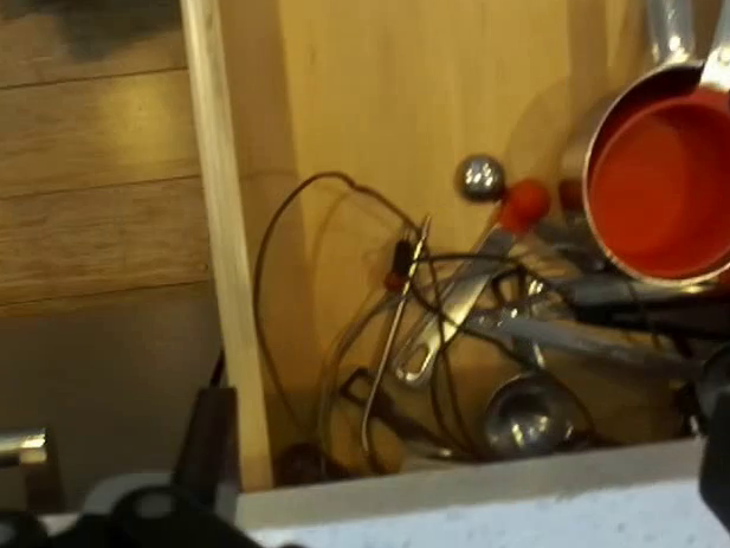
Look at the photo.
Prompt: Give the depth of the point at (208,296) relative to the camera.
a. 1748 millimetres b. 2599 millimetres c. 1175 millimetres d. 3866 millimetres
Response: c

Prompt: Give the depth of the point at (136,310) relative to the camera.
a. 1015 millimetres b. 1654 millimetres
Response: a

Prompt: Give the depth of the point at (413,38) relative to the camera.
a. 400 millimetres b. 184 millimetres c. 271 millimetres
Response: a

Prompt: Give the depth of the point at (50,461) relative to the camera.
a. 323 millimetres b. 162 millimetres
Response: a

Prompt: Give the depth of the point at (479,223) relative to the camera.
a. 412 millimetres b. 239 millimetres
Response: a

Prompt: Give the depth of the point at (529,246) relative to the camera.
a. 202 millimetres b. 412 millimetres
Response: b

